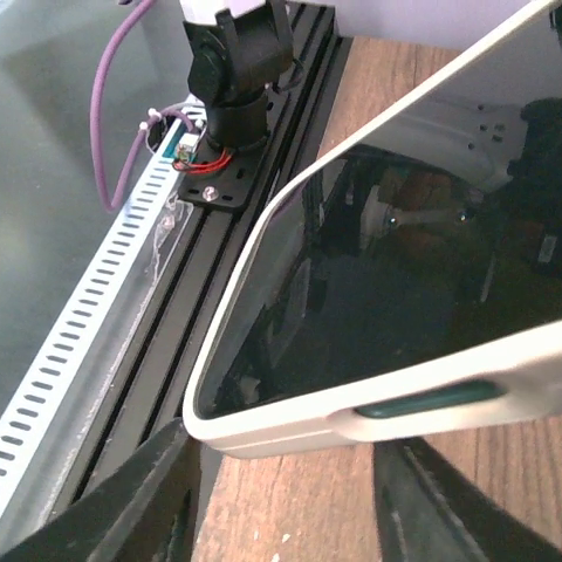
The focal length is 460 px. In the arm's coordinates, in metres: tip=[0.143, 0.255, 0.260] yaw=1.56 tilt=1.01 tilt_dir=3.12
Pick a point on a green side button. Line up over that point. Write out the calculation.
Green side button: pixel (473, 391)
Going straight down, the gripper lands at: (287, 445)
Offset right in the image ≈ 0.018 m
Offset up in the image ≈ -0.007 m, ignoring height (the point only appears above the landing spot because of the viewpoint)
Image right, in the arm's axes = (cos(yaw), sin(yaw)) = (cos(1.56), sin(1.56)) = (0.011, 1.000)
Image up, in the arm's axes = (-sin(yaw), cos(yaw)) = (-1.000, 0.011)
Move = offset right * image right + offset up * image up = 0.018 * (0.011, 1.000) + (-0.007) * (-1.000, 0.011) = (0.007, 0.018) m
New position = tip + move = (0.143, 0.255) + (0.007, 0.018) = (0.150, 0.273) m
Distance to move = sqrt(0.007^2 + 0.018^2) = 0.019 m
Lined up before moving (within 0.02 m)? 0.019 < 0.02, so yes
